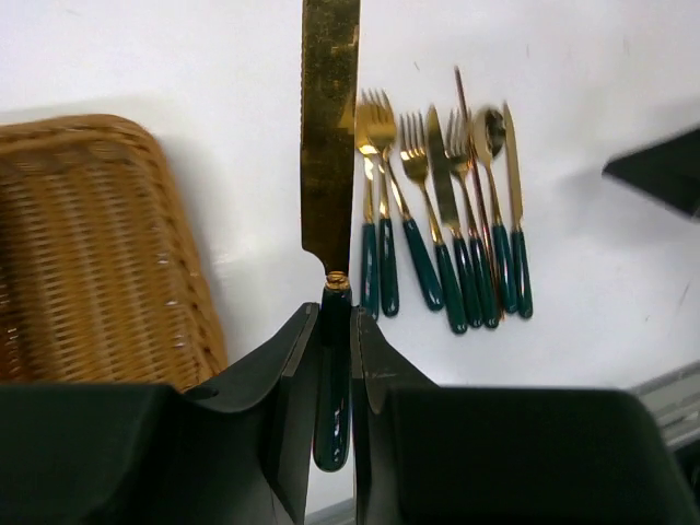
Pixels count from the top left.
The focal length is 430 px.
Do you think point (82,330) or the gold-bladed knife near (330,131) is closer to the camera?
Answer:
the gold-bladed knife near (330,131)
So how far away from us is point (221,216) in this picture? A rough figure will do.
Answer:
around 326 millimetres
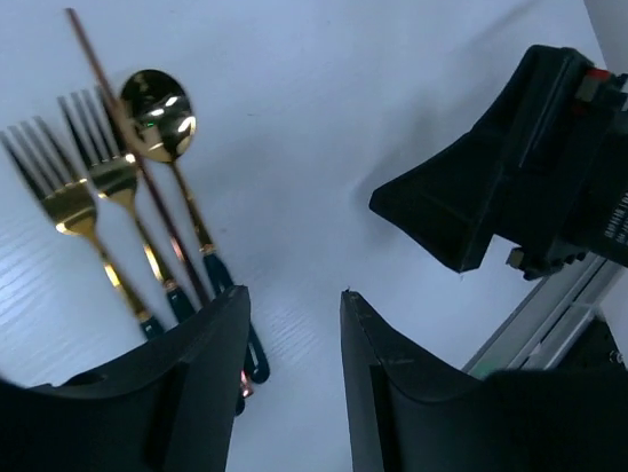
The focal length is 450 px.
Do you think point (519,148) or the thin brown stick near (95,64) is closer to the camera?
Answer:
point (519,148)
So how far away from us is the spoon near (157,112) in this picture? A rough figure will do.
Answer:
around 239 millimetres
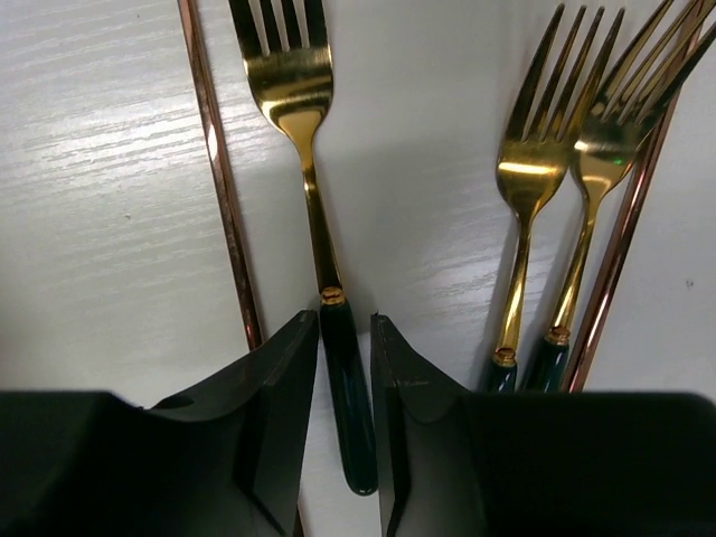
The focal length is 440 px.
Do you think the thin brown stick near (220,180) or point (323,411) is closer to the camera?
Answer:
the thin brown stick near (220,180)
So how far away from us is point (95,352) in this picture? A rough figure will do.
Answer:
around 149 millimetres
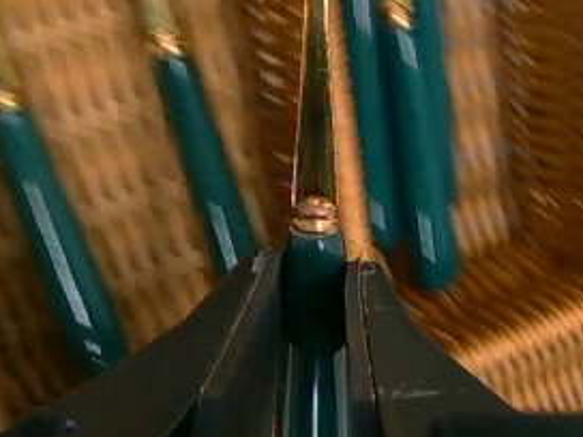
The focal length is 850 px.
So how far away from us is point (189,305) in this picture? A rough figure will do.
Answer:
around 244 millimetres
